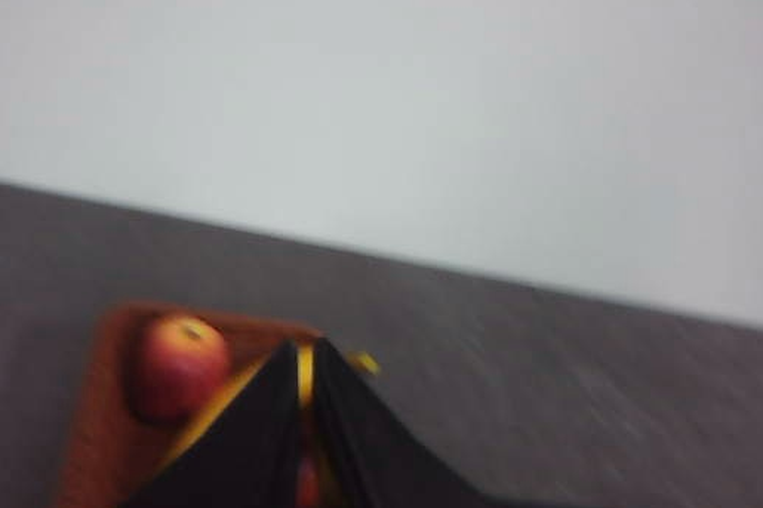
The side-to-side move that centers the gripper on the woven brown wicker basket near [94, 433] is 0.133 m left.
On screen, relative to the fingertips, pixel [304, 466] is lower.
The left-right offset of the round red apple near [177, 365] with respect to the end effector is 0.092 m left.
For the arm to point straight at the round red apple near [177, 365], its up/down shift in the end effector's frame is 0.206 m down.
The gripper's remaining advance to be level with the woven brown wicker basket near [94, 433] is 0.239 m.
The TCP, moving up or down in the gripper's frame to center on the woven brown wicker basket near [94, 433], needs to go 0.215 m down.
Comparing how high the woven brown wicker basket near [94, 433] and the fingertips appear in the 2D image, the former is lower.
